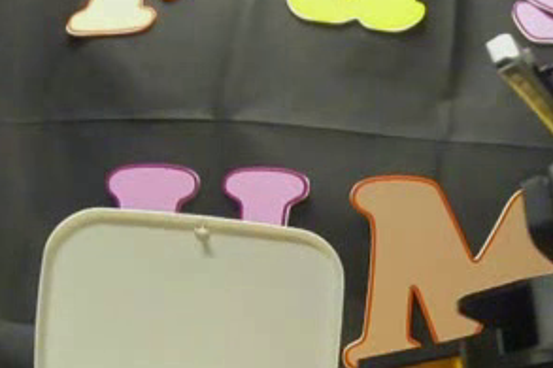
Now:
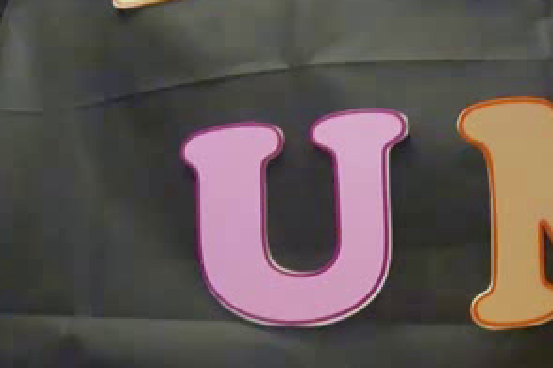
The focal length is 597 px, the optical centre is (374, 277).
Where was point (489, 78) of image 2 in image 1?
[388, 152]
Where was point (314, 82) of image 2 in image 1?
[233, 135]
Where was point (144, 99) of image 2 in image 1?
[80, 126]
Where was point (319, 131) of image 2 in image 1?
[231, 182]
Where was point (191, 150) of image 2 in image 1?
[116, 182]
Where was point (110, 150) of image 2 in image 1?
[42, 169]
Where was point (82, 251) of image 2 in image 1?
[4, 261]
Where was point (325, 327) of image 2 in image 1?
hidden
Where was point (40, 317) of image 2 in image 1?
out of view
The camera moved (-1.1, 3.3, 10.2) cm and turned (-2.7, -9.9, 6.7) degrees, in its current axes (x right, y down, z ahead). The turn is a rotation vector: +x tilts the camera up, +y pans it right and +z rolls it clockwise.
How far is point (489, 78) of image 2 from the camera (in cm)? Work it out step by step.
Match in image 1: (388, 152)
Lens distortion: too large to triangulate
Depth ≈ 67.7 cm
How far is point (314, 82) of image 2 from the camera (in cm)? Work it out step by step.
Match in image 1: (233, 135)
Lens distortion: too large to triangulate
Depth ≈ 71.2 cm
